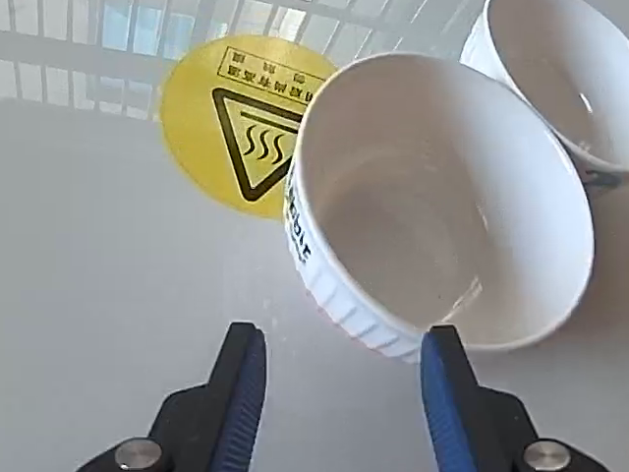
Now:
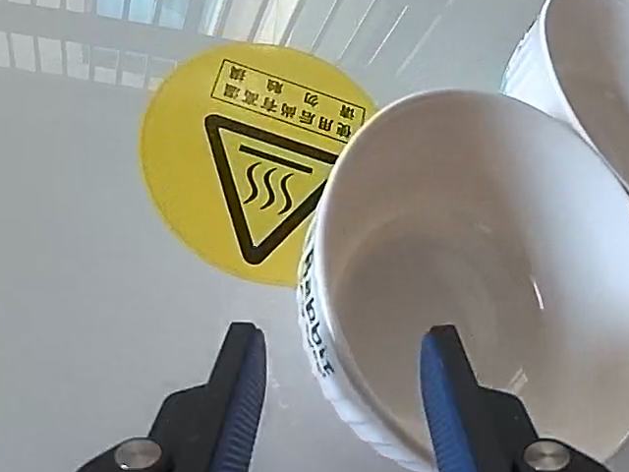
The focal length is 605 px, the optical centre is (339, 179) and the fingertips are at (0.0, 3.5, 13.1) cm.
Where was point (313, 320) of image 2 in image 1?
[303, 244]
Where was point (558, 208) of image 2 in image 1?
[499, 154]
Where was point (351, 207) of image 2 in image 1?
[322, 153]
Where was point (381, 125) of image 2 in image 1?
[340, 84]
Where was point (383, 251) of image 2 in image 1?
[353, 190]
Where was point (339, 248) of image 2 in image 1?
[317, 187]
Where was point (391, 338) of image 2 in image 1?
[365, 257]
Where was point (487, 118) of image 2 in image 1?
[433, 78]
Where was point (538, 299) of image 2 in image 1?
[486, 230]
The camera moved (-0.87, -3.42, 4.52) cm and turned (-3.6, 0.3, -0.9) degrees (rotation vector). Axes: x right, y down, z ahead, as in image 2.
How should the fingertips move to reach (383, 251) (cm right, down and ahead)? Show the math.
Match in image 1: (353, 190)
Lens distortion: small
Without the rotation = (353, 190) rotated by (3.6, -0.3, 0.9) degrees = (350, 152)
Disparity in y = 152 − 251 = -99 px
Pixels from centre = 152 − 179 = -27 px
Depth = (focal length × move down − pixels from centre × move ahead) / disparity = (605 × (-3.42) − (-27) × 4.52) / (-99) = (-2069.1 − (-122.04)) / (-99) = -1947.06 / (-99) = 19.7 cm
Right of the camera = (x − centre x) × depth / focal length = (383 − 339) × 19.7 / 605 = 1.4 cm
Down from the camera = (y − centre y) × depth / focal length = (251 − 179) × 19.7 / 605 = 2.3 cm
From the fingertips = (right, down, depth) − fingertips = (1.4, 2.3, 19.7) − (0.0, 3.5, 13.1) = (1.4, -1.2, 6.6) cm
Would closing now pinch that exact spot? no
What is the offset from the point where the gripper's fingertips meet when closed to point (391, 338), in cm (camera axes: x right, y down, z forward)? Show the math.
Match in image 1: (365, 257)
Lens distortion: small
Without the rotation = (365, 257) rotated by (3.6, -0.3, 0.9) degrees = (361, 219)
Disparity in y = 219 − 338 = -119 px
Pixels from centre = 219 − 179 = 40 px
Depth = (focal length × move down − pixels from centre × move ahead) / disparity = (605 × (-3.42) − 40 × 4.52) / (-119) = (-2069.1 − 180.8) / (-119) = -2249.9 / (-119) = 18.9 cm
Right of the camera ≈ 1.7 cm
Down from the camera ≈ 5.1 cm
From the fingertips = (right, down, depth) − fingertips = (1.7, 5.1, 18.9) − (0.0, 3.5, 13.1) = (1.7, 1.6, 5.8) cm
Would closing now pinch that exact spot? no
